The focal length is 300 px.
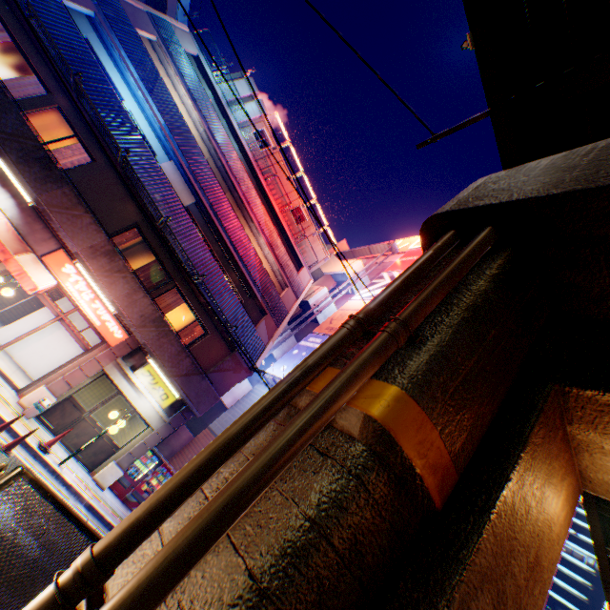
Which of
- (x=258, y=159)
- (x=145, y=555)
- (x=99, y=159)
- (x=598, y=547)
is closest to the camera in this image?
(x=145, y=555)

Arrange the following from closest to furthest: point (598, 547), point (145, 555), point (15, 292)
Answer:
1. point (145, 555)
2. point (598, 547)
3. point (15, 292)

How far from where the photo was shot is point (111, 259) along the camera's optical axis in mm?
11398

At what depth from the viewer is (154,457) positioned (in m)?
13.8

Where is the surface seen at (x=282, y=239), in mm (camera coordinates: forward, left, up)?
(23812, 1749, 5097)

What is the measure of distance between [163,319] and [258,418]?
1130cm

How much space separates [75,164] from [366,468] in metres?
15.4

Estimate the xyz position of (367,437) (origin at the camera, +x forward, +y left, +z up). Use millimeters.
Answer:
(2209, -452, -963)

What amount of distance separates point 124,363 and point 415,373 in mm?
12999

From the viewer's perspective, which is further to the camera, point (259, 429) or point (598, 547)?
point (598, 547)

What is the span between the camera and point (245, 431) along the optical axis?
7.95 ft

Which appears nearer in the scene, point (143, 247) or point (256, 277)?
point (143, 247)

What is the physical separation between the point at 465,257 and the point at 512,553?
2.59 metres

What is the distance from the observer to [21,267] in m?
10.2

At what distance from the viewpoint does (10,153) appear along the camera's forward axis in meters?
9.81

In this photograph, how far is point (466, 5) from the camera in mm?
4020

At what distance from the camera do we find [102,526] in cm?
1050

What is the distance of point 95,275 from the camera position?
11.1 metres

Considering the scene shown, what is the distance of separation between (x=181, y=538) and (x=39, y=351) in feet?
53.5

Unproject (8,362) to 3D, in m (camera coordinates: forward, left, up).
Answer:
(12.35, 12.02, -2.34)

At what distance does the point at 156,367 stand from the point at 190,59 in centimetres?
1981

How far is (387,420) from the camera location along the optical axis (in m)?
2.21
